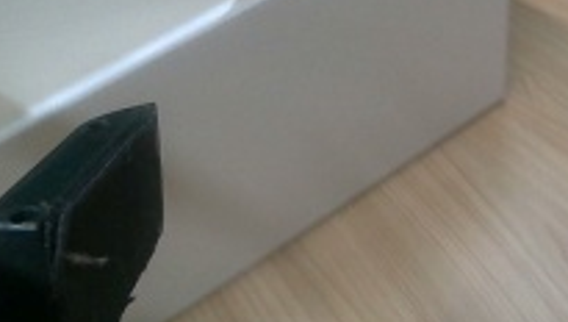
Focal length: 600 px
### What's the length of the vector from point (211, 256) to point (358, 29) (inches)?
Looks like 5.0 in.

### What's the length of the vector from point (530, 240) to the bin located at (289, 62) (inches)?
Looks like 5.7 in.

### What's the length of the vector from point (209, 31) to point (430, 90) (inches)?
Looks like 5.1 in.

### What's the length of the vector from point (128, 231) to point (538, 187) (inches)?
Looks like 10.2 in.

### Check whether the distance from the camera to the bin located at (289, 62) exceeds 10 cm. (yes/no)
Yes.

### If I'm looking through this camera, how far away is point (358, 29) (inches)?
9.6 in.

